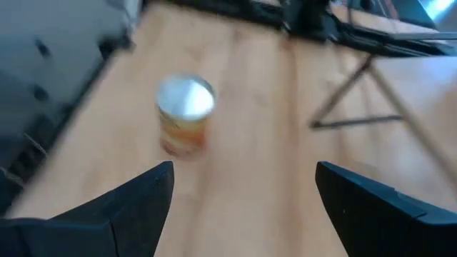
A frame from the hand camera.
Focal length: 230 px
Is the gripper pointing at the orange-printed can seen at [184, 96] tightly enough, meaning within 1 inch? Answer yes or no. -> no
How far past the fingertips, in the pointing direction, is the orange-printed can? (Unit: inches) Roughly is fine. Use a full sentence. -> The approach depth from the fingertips to the orange-printed can is about 6 inches.
